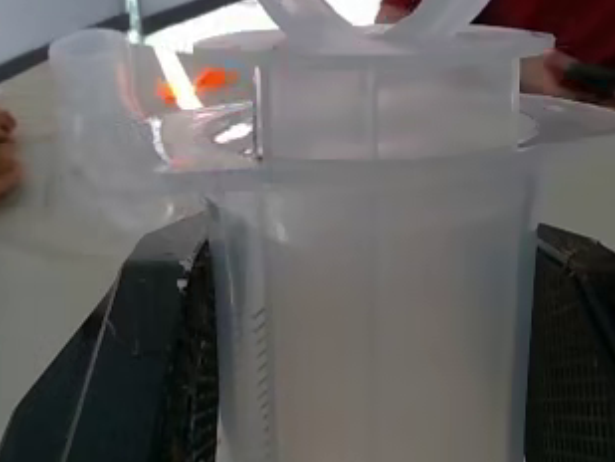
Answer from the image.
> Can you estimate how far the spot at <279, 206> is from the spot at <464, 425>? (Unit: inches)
1.3
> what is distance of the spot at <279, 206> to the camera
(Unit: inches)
3.3
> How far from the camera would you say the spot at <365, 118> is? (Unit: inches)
3.1
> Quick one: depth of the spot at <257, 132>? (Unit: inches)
3.3
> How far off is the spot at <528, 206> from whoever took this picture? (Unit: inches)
3.3
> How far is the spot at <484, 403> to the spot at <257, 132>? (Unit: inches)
1.6
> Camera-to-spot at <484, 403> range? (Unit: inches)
3.5
